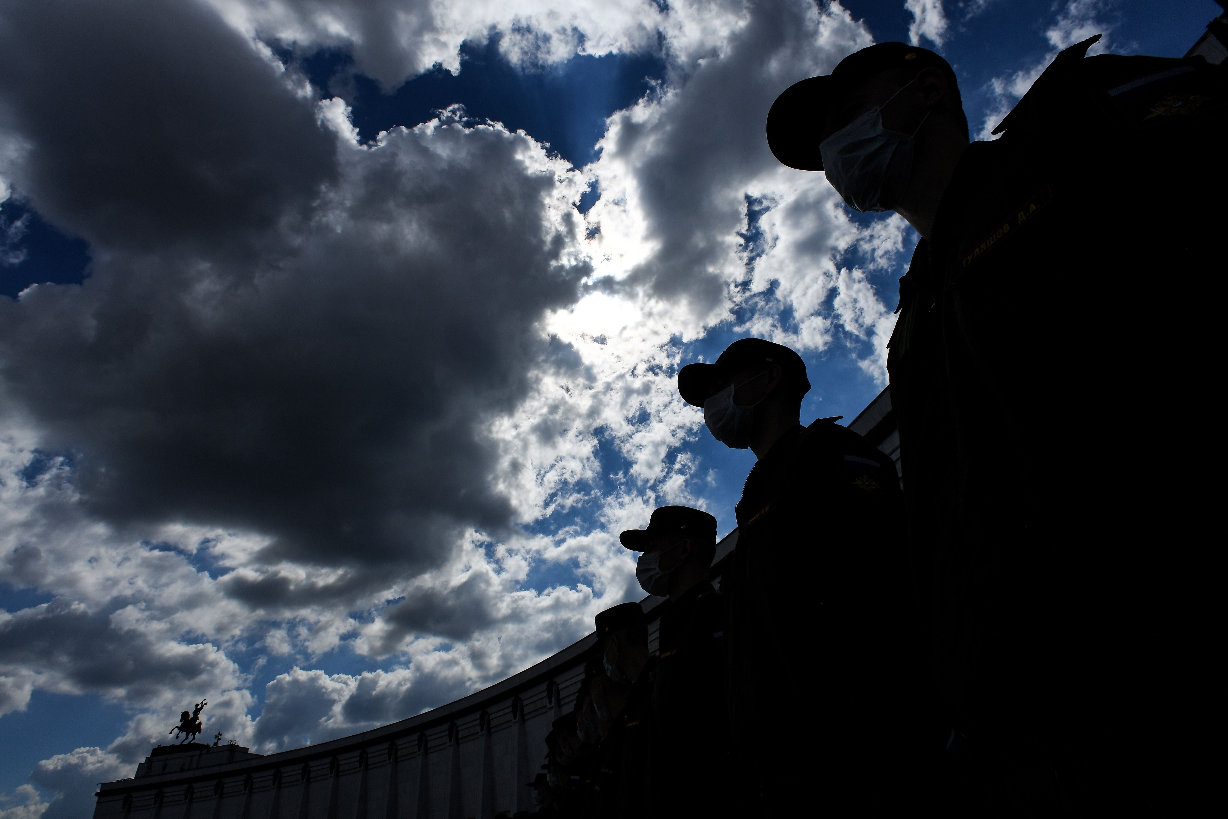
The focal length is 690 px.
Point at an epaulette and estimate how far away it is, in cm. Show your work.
Location: (1046, 87)
Edges: (1000, 133), (1096, 34)
Span in the image = √((1096 - 1000)² + (133 - 34)²) = 138 px
Actual span ≈ 11.1 cm
Depth = focal length · actual span / span in the image = 690 · 11.1 / 138 = 55.5 cm
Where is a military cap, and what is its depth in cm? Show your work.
Location: (829, 92)
Edges: (768, 144), (922, 48)
Span in the image = √((922 - 768)² + (144 - 48)²) = 181 px
Actual span ≈ 25.4 cm
Depth = focal length · actual span / span in the image = 690 · 25.4 / 181 = 96.8 cm
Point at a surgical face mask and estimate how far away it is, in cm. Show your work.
Location: (869, 161)
Edges: (856, 209), (906, 82)
Span in the image = √((906 - 856)² + (209 - 82)²) = 136 px
Actual span ≈ 16.5 cm
Depth = focal length · actual span / span in the image = 690 · 16.5 / 136 = 83.7 cm
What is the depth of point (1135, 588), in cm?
43.3
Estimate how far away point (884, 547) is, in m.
0.93
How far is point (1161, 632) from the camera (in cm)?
41.6
